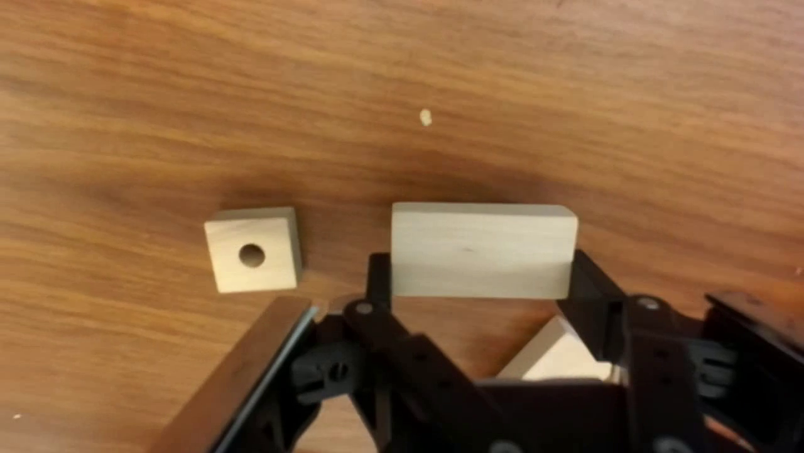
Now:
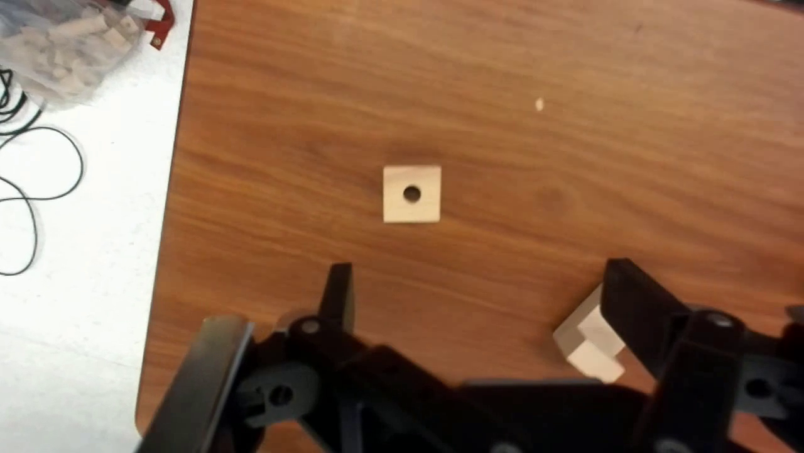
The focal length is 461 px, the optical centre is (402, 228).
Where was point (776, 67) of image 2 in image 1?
[761, 48]
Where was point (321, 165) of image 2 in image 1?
[128, 216]
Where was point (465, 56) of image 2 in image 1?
[309, 51]
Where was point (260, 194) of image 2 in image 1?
[51, 258]
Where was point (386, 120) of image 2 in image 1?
[208, 149]
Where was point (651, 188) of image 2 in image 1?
[586, 222]
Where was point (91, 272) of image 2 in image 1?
hidden
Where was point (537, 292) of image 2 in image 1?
hidden
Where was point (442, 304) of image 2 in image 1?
hidden
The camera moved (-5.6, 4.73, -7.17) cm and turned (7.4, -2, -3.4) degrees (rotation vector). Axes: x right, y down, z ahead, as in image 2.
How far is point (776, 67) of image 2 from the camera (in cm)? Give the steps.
Same point in image 1: (761, 48)
Lens distortion: small
Without the rotation = (761, 48) rotated by (-7.4, 2, 3.4) degrees = (781, 131)
Parallax in y = 131 − 67 = 64 px
Pixels from centre = 131 − 228 = -97 px
Depth = (focal length × move down − pixels from centre × move ahead) / parallax = (461 × 4.73 − (-97) × (-7.17)) / 64 = (2180.53 − 695.49) / 64 = 1485.04 / 64 = 23.2 cm
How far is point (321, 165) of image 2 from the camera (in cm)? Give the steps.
Same point in image 1: (128, 216)
Lens distortion: small
Without the rotation = (128, 216) rotated by (-7.4, 2, 3.4) degrees = (148, 260)
Parallax in x = 148 − 321 = -173 px
Pixels from centre = 148 − 402 = -254 px
Depth = (focal length × move right − pixels from centre × move ahead) / parallax = (461 × (-5.6) − (-254) × (-7.17)) / (-173) = (-2581.6 − 1821.18) / (-173) = -4402.78 / (-173) = 25.4 cm
